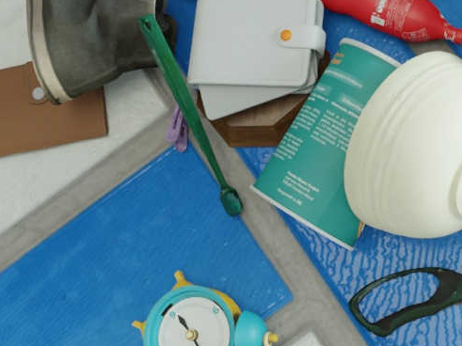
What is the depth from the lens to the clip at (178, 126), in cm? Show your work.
Edge pixels: (177, 106), (176, 151)
Actual size parallel to the image plane ≈ 4.1 cm
Size in the image = √((177 - 176)² + (151 - 106)²) = 45 px
Focal length ≈ 860 px
Distance from the camera = focal length · actual size / size in the image = 860 · 4.1 / 45 = 78.4 cm
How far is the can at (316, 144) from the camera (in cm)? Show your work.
Edge pixels: (393, 58), (297, 220)
Actual size parallel to the image plane ≈ 15.5 cm
Size in the image = √((393 - 297)² + (220 - 58)²) = 188 px
Distance from the camera = focal length · actual size / size in the image = 860 · 15.5 / 188 = 70.9 cm
